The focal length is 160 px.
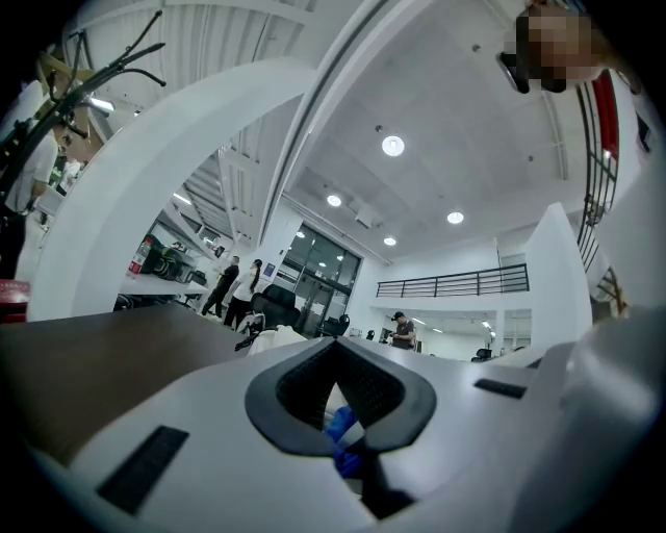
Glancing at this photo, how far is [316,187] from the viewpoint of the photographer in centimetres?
631.1

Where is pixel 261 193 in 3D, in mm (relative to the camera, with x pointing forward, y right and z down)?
(2268, -1139, -1083)

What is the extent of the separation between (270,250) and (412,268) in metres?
6.054

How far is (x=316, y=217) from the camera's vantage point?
6395mm

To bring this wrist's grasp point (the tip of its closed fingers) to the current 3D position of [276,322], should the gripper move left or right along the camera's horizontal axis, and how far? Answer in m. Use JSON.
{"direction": "left", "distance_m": 0.562}

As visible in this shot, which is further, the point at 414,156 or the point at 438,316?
the point at 438,316

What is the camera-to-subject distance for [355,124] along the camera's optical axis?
12.112 feet

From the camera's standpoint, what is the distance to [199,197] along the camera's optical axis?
1.268 m

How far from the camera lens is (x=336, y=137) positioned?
167.40 inches

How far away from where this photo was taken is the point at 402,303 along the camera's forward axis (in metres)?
5.929

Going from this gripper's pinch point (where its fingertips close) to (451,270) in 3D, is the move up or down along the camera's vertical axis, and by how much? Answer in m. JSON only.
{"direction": "down", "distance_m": 0.296}

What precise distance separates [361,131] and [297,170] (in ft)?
7.888

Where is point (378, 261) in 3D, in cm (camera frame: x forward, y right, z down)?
(796.5, 235.3, 5.5)

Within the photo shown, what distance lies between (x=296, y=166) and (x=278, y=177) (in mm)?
3075

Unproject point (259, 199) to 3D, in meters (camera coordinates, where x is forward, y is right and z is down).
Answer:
(2.436, -1.253, -1.050)

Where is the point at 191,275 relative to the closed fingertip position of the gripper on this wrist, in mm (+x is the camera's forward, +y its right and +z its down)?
(1245, -1532, 105)

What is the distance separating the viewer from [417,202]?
17.020 ft

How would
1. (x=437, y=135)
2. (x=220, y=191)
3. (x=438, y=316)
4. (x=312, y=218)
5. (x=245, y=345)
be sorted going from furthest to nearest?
(x=312, y=218), (x=438, y=316), (x=437, y=135), (x=220, y=191), (x=245, y=345)

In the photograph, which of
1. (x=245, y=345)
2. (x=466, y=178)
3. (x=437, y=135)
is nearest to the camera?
(x=245, y=345)

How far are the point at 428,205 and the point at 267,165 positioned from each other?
18.225 feet

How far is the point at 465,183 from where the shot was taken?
3.784 meters

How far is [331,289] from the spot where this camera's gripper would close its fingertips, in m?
6.817

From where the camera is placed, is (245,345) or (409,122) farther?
(409,122)

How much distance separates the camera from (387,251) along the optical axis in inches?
317.63

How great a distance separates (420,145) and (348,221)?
13.977 feet

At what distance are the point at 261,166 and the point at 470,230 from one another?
7.135 m
